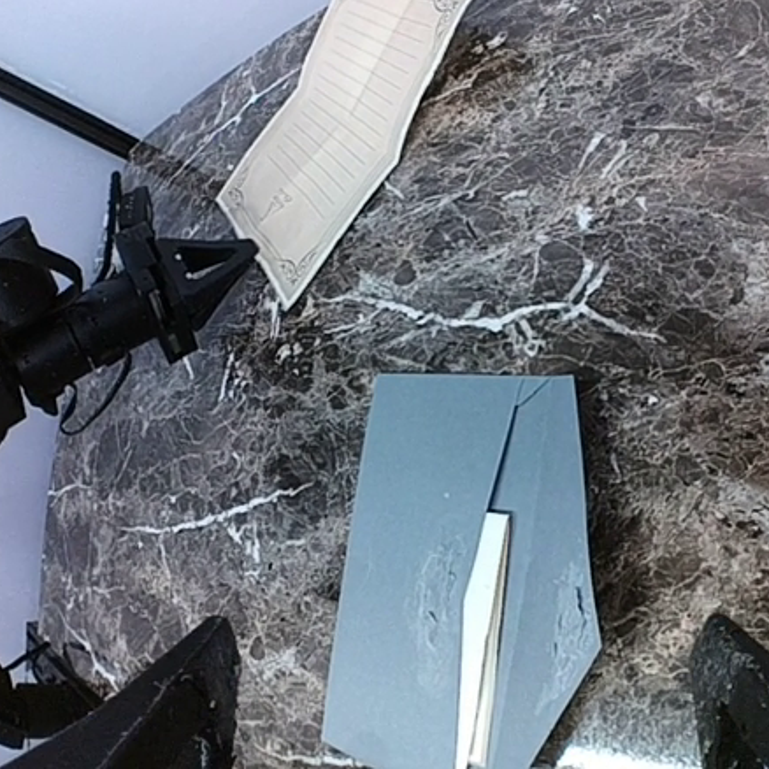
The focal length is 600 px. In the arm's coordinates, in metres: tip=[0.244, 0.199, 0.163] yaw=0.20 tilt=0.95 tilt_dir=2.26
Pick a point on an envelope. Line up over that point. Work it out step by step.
Envelope: at (462, 448)
Spot straight below the gripper: (680, 594)
Gap right in the image ≈ -0.103 m
Gap up in the image ≈ 0.073 m
Image right, in the arm's axes = (cos(yaw), sin(yaw)) = (cos(0.20), sin(0.20)) = (0.980, 0.199)
Image up, in the arm's axes = (-sin(yaw), cos(yaw)) = (-0.199, 0.980)
Move = gap right * image right + gap up * image up = -0.103 * (0.980, 0.199) + 0.073 * (-0.199, 0.980) = (-0.115, 0.051) m
New position = tip + move = (0.244, 0.199) + (-0.115, 0.051) = (0.129, 0.250) m
Distance to move = sqrt((-0.115)^2 + 0.051^2) = 0.126 m
Lined up before the move (within 0.02 m)? 0.126 >= 0.02, so no
